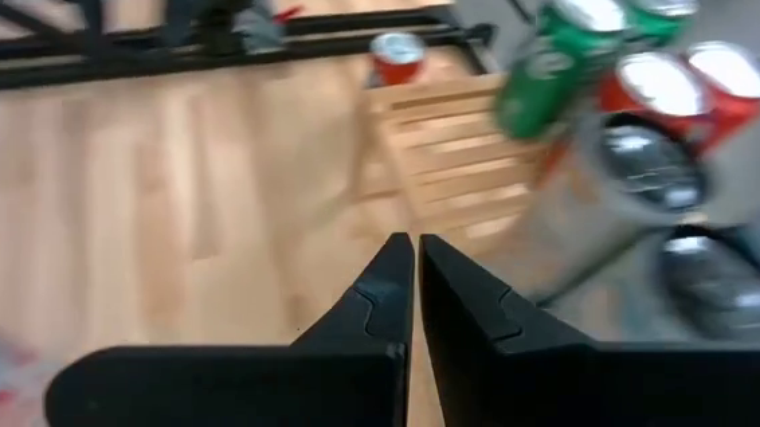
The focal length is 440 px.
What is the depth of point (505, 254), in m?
0.262
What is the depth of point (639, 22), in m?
0.328
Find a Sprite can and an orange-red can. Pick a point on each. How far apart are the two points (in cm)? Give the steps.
Sprite can: pixel (568, 50), depth ~ 30.7 cm
Orange-red can: pixel (729, 71), depth ~ 29.1 cm
Difference in the image plane ~ 10.4 cm
Depth difference = 30.7 - 29.1 = 1.6 cm
Total distance = sqrt(difference in the image plane**2 + depth difference**2) = sqrt(10.4**2 + 1.6**2) = 10.5 cm
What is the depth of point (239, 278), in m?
0.455
